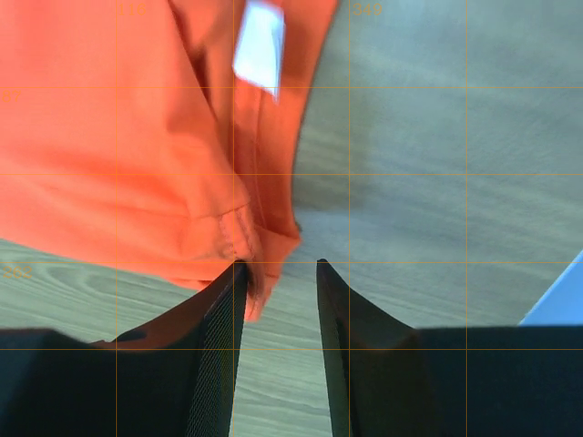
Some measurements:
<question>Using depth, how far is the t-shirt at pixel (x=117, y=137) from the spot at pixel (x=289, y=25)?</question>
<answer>Looks like 91 mm.</answer>
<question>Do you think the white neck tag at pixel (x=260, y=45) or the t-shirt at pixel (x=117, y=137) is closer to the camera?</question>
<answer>The white neck tag is closer to the camera.</answer>
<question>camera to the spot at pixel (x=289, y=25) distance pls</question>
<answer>Somewhere near 135 mm.</answer>
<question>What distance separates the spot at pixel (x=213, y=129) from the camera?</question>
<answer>Roughly 157 mm from the viewpoint.</answer>
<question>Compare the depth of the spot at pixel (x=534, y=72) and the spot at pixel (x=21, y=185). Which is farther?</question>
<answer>The spot at pixel (x=21, y=185) sits farther back.</answer>
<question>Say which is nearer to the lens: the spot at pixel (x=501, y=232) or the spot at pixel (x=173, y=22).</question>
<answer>The spot at pixel (x=173, y=22) is nearer the lens.</answer>
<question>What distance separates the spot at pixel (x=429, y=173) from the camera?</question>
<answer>Maybe 163 mm.</answer>
